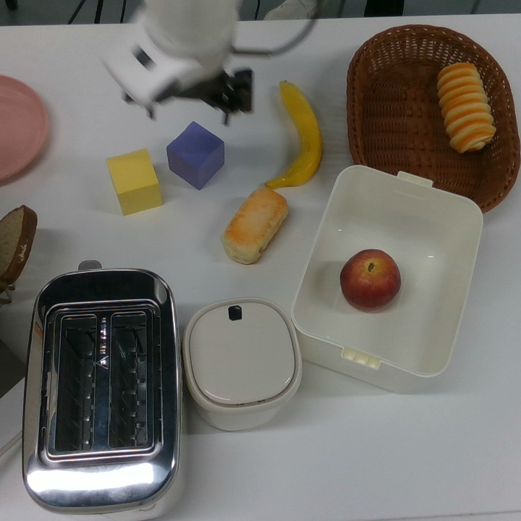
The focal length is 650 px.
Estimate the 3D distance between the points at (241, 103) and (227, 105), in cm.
1.8
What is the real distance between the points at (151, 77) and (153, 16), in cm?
5.5
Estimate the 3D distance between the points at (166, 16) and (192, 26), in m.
0.02
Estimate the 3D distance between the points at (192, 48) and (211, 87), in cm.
10.2
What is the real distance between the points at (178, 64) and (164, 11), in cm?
6.4
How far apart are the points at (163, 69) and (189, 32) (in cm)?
4.8
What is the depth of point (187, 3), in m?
0.52
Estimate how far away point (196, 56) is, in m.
0.60
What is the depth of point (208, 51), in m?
0.59
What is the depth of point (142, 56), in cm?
60.0
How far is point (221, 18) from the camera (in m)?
0.55
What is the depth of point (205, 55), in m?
0.60
